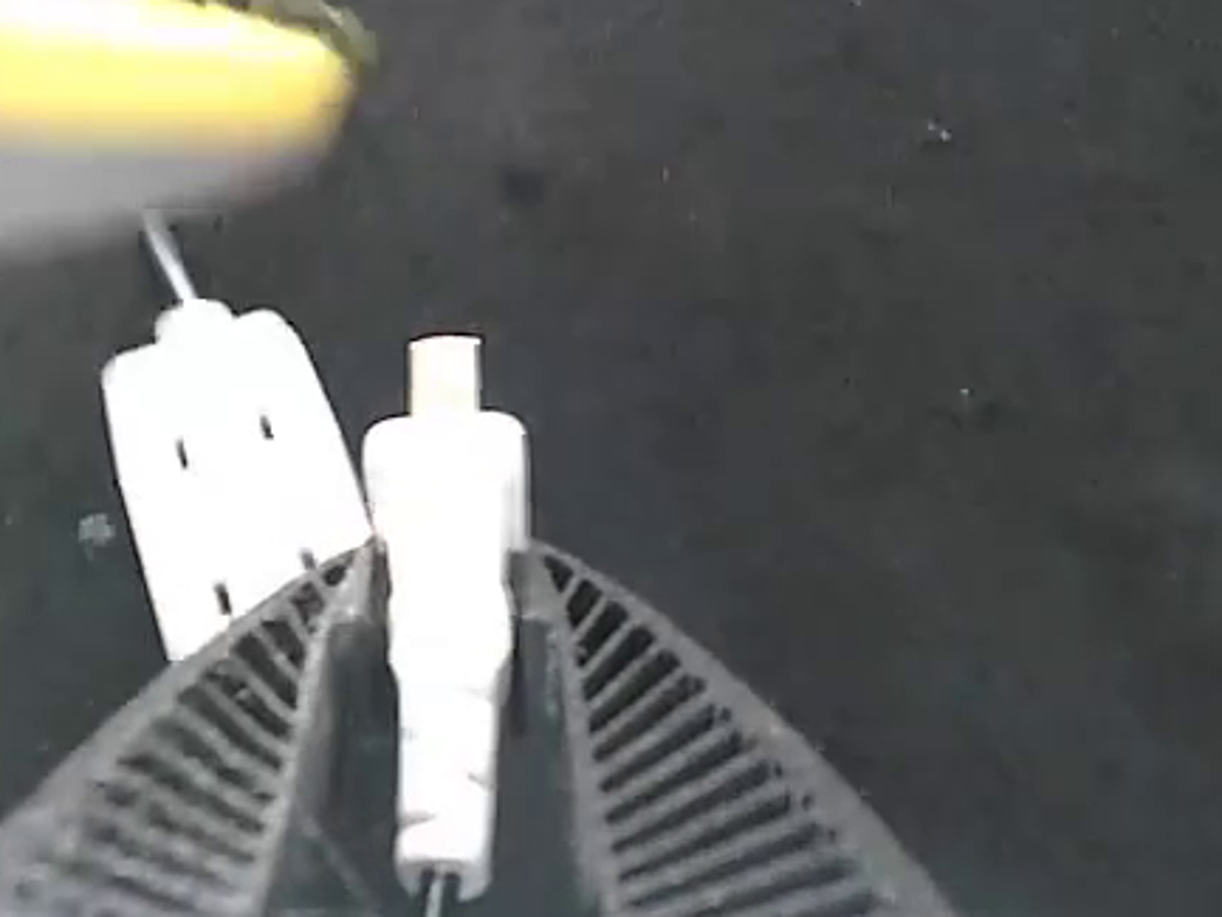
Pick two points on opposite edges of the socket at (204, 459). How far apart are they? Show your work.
Real size ≈ 3.1 cm
Opposite edges: (119, 485), (336, 421)
Size in pixels = √((336 - 119)² + (485 - 421)²) = 226 px
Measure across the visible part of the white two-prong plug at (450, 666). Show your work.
Real size ≈ 5.0 cm
Opposite edges: (441, 336), (456, 875)
Size in pixels = √((456 - 441)² + (875 - 336)²) = 539 px
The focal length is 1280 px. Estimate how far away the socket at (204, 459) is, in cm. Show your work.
Distance from the camera = focal length · real size / size in pixels = 1280 · 3.1 / 226 = 17.6 cm
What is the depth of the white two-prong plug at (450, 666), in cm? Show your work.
Distance from the camera = focal length · real size / size in pixels = 1280 · 5.0 / 539 = 11.9 cm
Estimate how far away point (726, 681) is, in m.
0.10
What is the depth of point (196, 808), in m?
0.09
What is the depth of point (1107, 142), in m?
0.21
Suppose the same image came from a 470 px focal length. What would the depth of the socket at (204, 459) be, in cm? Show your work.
Distance from the camera = focal length · real size / size in pixels = 470 · 3.1 / 226 = 6.4 cm
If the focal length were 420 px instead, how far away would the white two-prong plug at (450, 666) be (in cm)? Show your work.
Distance from the camera = focal length · real size / size in pixels = 420 · 5.0 / 539 = 3.9 cm
